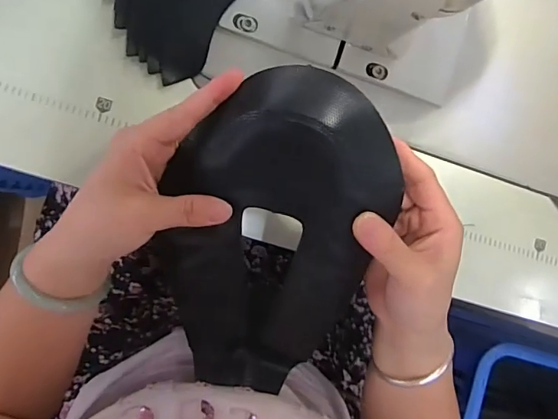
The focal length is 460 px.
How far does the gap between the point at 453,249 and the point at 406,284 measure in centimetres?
4.1

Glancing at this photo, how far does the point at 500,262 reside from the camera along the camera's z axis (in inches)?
16.82

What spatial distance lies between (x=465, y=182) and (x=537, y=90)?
0.337ft

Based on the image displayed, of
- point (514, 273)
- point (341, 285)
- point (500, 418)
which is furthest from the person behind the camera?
point (500, 418)

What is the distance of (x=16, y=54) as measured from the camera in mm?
342

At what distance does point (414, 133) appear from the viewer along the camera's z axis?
398 millimetres

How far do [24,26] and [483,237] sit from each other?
41.9 centimetres

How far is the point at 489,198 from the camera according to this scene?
0.420 m

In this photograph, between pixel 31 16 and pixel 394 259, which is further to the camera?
pixel 31 16

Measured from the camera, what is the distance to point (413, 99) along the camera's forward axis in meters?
0.388

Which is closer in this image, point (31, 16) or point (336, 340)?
point (31, 16)

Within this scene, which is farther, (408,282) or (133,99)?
(133,99)

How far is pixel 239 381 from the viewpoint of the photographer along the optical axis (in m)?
0.369

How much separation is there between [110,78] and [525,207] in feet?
1.236

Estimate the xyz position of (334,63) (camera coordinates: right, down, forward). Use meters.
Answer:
(0.046, -0.119, 0.373)

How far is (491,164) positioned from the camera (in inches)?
16.38

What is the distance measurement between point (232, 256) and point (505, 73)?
11.35 inches

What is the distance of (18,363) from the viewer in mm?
311

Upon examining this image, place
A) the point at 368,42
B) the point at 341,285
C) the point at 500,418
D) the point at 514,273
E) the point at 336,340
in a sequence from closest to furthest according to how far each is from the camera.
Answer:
1. the point at 341,285
2. the point at 368,42
3. the point at 514,273
4. the point at 336,340
5. the point at 500,418

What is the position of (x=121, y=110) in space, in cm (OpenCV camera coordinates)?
(-12.2, -7.7, 35.3)

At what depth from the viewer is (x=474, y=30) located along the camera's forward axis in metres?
0.391

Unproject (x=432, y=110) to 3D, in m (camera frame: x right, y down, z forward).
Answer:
(0.131, -0.085, 0.394)
